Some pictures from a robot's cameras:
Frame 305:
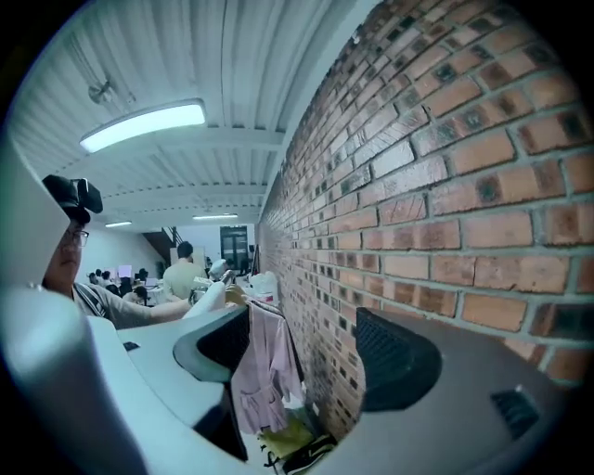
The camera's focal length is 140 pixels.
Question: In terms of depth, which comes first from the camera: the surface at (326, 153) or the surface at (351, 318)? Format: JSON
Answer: {"answer": "surface at (351, 318)"}

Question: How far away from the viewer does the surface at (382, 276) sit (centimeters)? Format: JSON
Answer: {"answer_cm": 31.6}

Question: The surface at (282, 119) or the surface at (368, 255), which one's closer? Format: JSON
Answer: {"answer": "surface at (368, 255)"}

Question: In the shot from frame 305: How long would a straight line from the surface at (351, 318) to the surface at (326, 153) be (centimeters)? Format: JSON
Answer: {"answer_cm": 63.0}

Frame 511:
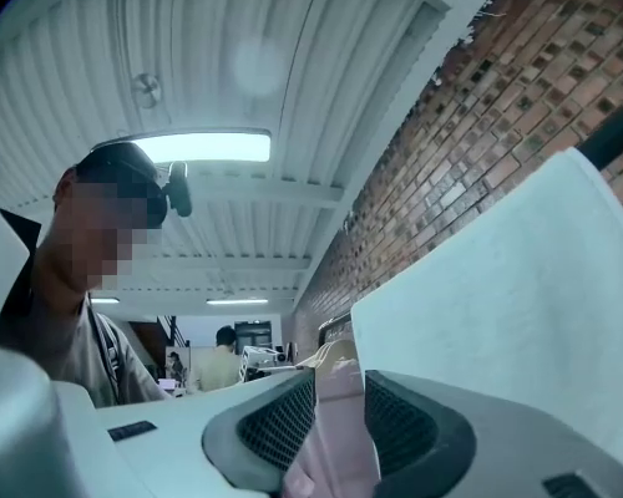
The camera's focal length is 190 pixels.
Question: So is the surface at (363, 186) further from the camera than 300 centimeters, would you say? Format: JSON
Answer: {"answer": false}

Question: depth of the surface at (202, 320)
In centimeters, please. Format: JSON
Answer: {"answer_cm": 493.1}

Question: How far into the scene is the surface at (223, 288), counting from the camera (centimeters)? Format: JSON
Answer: {"answer_cm": 350.2}

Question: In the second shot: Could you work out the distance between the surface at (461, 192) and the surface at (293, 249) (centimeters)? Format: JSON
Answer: {"answer_cm": 228.6}

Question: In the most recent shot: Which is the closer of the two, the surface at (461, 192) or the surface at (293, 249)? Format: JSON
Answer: {"answer": "surface at (461, 192)"}

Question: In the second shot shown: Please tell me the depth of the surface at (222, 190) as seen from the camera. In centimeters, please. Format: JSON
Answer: {"answer_cm": 152.0}

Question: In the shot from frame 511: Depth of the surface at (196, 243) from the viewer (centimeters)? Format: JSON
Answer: {"answer_cm": 229.4}

